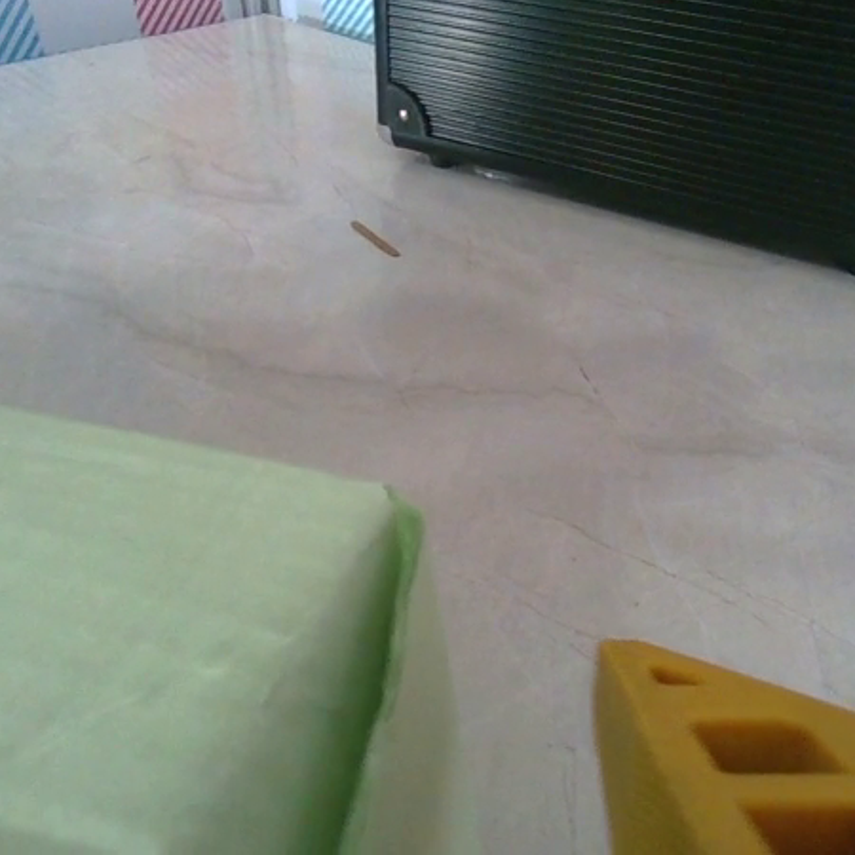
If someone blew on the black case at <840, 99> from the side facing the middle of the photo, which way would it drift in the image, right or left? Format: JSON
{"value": "right"}

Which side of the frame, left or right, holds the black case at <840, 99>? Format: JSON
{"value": "right"}

